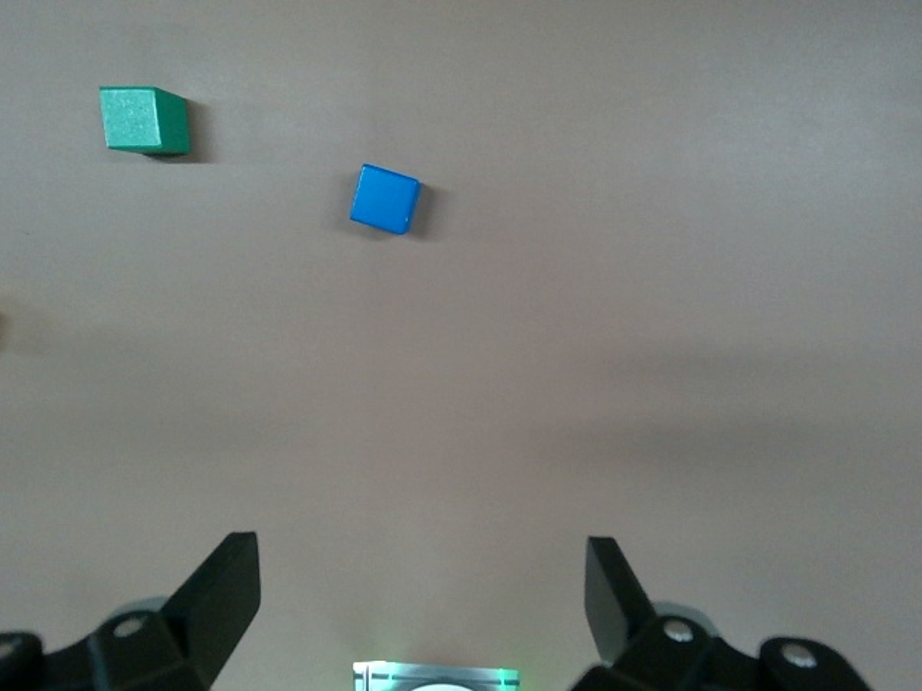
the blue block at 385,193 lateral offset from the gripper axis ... left 5 centimetres
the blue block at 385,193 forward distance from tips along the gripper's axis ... 34 centimetres
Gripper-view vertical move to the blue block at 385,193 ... up
